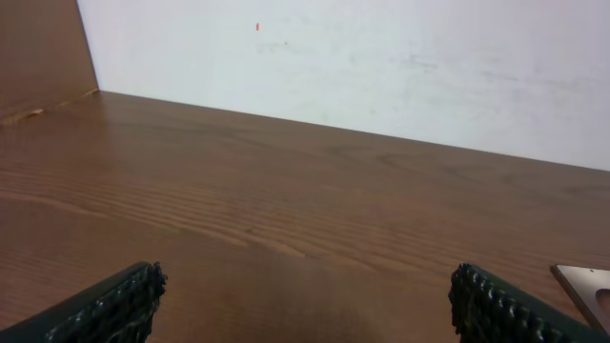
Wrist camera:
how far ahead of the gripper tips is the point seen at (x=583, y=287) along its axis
Roughly 16.2 cm
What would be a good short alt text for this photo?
Nearly bare brown surface by a pale wall
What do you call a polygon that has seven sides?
A heptagon
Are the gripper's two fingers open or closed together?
The two fingers are spread wide open.
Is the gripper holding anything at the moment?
No, nothing
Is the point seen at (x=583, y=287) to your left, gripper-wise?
No
